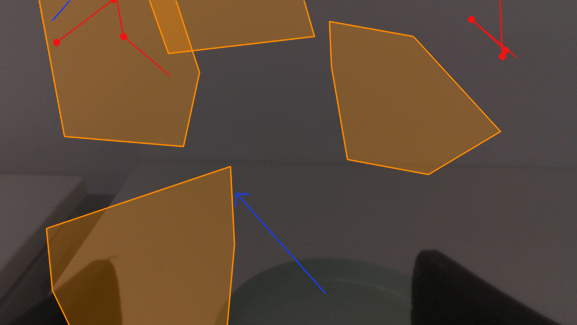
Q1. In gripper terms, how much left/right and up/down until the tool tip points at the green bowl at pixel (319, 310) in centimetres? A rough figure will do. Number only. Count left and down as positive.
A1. [-5, 17]

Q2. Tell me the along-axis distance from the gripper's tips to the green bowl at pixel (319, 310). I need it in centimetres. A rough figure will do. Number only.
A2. 22

